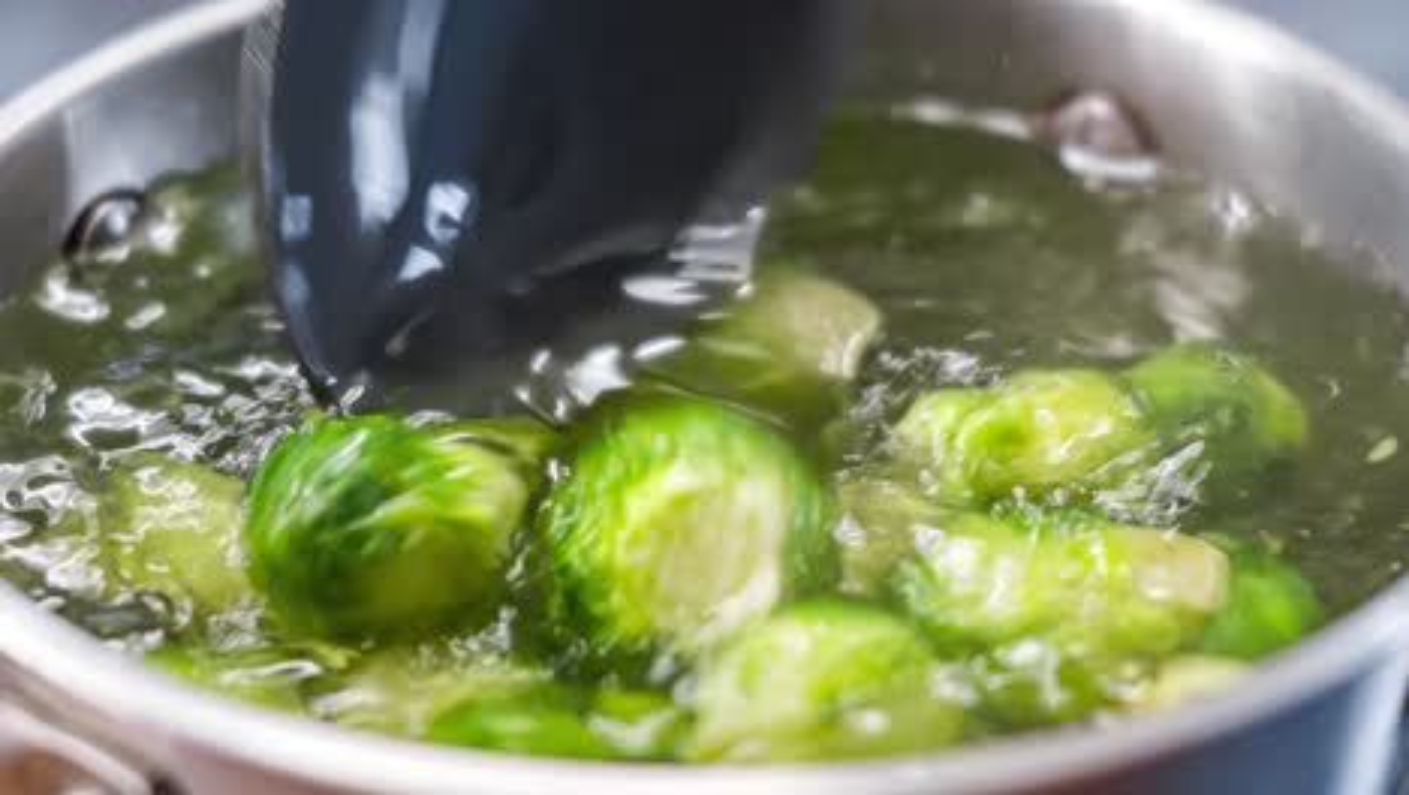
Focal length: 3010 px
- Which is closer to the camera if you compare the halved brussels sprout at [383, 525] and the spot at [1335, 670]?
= spot at [1335, 670]
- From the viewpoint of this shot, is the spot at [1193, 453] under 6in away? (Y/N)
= N
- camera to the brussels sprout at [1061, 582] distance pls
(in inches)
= 14.0
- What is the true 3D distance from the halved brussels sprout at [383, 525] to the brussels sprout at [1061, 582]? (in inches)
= 3.2
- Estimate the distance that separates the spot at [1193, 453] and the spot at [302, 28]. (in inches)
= 5.0
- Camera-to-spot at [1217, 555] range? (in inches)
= 14.1
